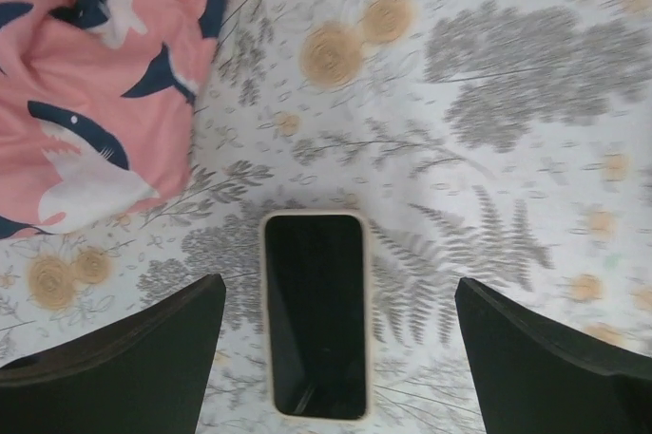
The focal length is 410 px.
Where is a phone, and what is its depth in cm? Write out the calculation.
Position in the image: (316, 274)
Endpoints: (314, 211), (318, 418)
Span in the image = √((318 − 314)² + (418 − 211)²) = 207 px
Real span ≈ 14.7 cm
Depth = focal length × real span / span in the image = 410 × 14.7 / 207 = 29.1 cm
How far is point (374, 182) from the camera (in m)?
0.270
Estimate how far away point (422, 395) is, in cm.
28.7
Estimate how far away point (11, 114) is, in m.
0.247
